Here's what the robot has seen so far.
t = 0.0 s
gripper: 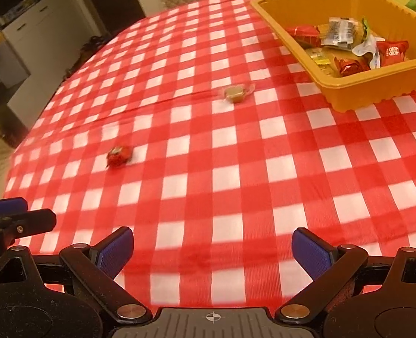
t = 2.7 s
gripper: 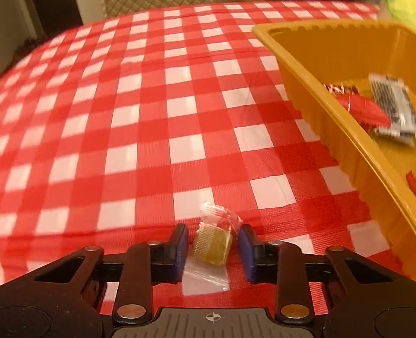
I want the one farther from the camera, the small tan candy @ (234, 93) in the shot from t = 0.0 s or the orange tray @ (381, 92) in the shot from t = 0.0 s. The small tan candy
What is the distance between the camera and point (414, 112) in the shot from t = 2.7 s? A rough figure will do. 20 cm
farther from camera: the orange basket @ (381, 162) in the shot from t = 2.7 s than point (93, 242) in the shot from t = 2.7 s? No
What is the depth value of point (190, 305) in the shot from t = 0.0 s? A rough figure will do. 21 cm
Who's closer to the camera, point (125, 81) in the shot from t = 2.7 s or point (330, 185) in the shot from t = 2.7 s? Point (330, 185) in the shot from t = 2.7 s
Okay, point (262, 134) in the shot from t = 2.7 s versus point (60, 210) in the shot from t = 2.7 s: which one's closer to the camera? Point (60, 210) in the shot from t = 2.7 s
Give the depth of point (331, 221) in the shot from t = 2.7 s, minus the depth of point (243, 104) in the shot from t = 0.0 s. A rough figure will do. -17 cm
